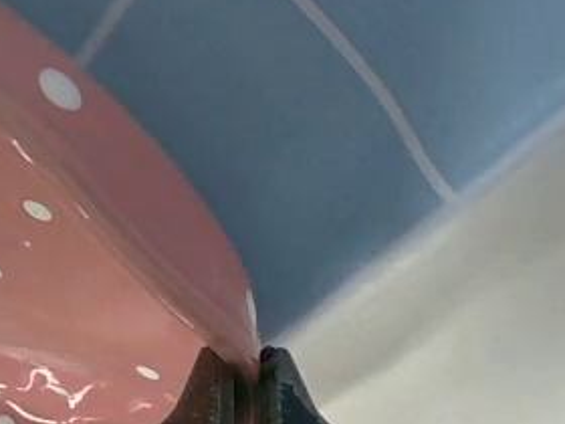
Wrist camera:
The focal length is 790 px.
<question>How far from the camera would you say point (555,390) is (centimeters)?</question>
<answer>Its depth is about 19.2 cm.</answer>
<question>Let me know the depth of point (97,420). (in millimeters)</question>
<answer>184 mm, roughly.</answer>
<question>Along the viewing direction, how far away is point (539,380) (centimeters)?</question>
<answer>About 19.2 cm from the camera.</answer>
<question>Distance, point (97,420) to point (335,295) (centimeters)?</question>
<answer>Around 6.6 cm.</answer>
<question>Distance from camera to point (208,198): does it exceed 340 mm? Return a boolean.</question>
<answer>false</answer>
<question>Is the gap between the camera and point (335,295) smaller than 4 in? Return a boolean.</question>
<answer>false</answer>
